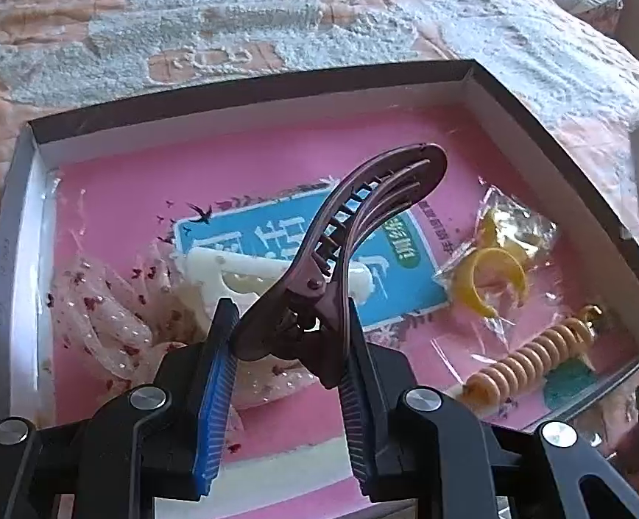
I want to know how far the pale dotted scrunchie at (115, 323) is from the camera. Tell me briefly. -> Approximately 141 mm.
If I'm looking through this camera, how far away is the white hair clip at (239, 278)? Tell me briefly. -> Maybe 168 mm.
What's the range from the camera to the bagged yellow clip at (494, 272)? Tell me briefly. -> That's 208 mm.
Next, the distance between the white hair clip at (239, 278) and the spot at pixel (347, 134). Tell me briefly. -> 143 mm or so.
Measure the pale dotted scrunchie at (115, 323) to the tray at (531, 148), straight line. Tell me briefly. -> Best guess: 251 mm.
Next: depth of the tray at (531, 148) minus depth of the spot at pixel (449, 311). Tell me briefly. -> Roughly 49 mm farther from the camera.
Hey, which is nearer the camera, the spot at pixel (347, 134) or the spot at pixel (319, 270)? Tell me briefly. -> The spot at pixel (319, 270).
